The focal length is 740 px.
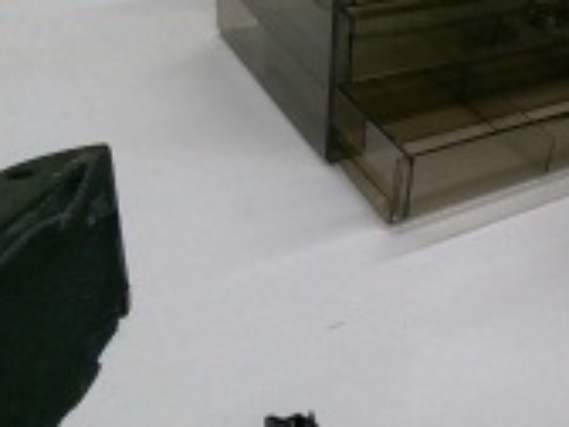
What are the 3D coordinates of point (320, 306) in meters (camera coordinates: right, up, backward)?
(0.013, -0.031, -0.251)

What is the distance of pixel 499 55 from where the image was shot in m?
0.314

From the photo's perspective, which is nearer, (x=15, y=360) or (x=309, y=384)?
(x=15, y=360)

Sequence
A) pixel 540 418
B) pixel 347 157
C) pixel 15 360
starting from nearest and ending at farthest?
pixel 15 360 < pixel 540 418 < pixel 347 157

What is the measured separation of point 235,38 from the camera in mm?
378

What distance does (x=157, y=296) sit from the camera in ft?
0.841

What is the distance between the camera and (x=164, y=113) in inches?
13.47

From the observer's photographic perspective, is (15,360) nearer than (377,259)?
Yes

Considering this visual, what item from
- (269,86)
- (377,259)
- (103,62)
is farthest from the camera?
(103,62)

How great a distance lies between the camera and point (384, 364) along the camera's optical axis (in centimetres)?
23.2

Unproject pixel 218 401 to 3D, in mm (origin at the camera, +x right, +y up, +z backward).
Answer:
(-18, -54, -224)

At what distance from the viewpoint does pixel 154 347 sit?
240mm

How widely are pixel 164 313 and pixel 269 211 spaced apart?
61mm

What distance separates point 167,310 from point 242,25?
0.169m

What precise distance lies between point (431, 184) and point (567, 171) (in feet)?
0.230

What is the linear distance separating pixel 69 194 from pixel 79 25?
0.343 m

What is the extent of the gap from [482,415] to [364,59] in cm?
14.2

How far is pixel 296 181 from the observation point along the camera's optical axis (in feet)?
1.000

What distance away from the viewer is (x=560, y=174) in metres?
0.308

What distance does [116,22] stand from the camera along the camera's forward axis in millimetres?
412

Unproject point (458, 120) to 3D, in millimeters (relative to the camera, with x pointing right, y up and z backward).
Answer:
(82, 44, -335)

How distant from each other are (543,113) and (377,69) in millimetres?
104

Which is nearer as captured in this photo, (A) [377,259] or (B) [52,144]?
(A) [377,259]
